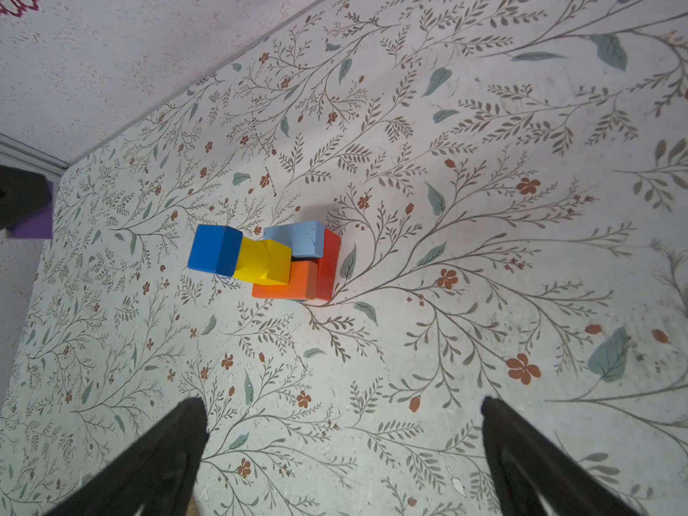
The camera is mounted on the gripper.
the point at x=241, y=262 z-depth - 0.203 m
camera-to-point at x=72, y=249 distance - 0.558 m
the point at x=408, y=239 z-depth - 0.256 m
